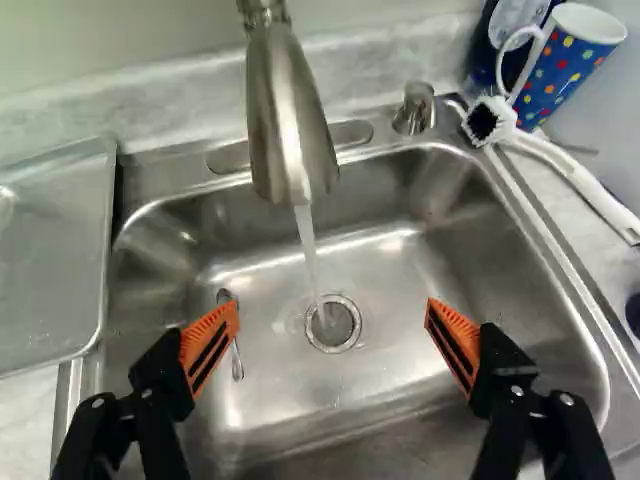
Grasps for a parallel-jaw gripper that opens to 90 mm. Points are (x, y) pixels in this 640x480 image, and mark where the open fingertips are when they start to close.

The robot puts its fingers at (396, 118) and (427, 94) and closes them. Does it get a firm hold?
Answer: Yes

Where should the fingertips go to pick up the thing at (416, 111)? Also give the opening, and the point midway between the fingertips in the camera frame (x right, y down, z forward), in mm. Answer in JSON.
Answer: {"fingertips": [[392, 102], [441, 118]], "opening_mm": 77, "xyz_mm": [131, -211, 358]}

